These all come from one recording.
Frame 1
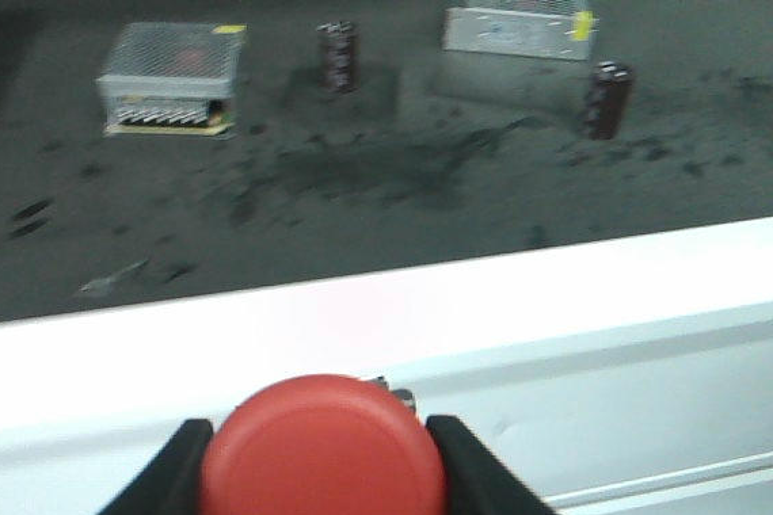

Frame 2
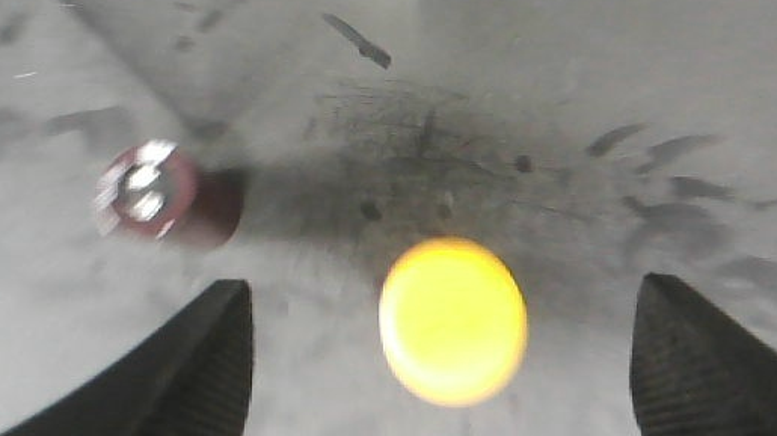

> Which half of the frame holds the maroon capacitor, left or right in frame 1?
right
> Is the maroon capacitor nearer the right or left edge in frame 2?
left
